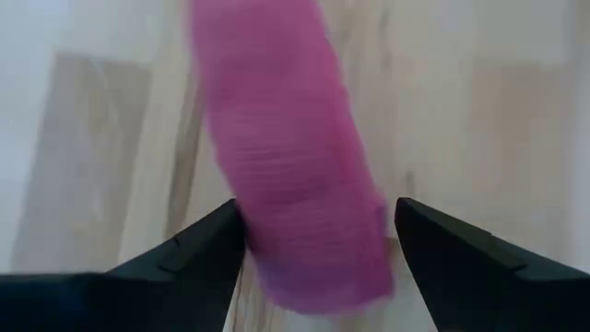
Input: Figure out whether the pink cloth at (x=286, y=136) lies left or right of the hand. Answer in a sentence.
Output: Relative to the end effector, the pink cloth at (x=286, y=136) falls on the left.
